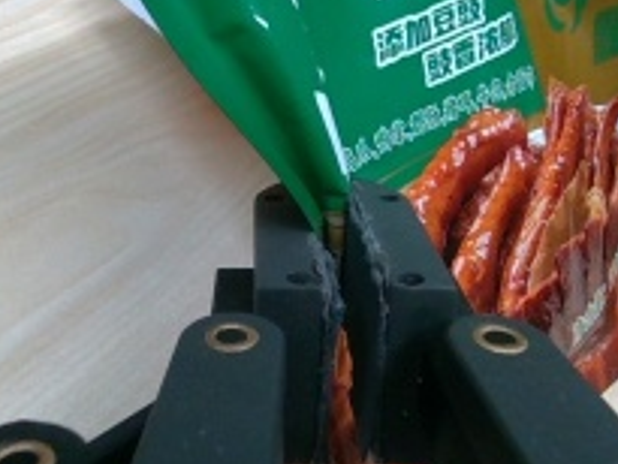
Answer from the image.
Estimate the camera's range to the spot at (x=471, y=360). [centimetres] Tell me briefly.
The camera depth at the spot at (x=471, y=360) is 7.2 centimetres.
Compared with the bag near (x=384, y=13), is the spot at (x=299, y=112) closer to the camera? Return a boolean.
True
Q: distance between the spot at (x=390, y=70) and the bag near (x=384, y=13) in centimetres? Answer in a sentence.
The estimated distance from the bag near (x=384, y=13) to the spot at (x=390, y=70) is 1.1 centimetres.
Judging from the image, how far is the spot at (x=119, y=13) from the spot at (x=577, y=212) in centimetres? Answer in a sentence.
The actual distance between the spot at (x=119, y=13) and the spot at (x=577, y=212) is close to 20.4 centimetres.
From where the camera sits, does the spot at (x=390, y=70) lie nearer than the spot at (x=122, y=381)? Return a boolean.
True
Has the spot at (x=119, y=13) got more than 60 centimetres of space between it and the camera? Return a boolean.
False
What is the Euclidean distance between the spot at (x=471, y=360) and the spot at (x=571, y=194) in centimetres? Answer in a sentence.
From the spot at (x=471, y=360) to the spot at (x=571, y=194) it is 7.4 centimetres.
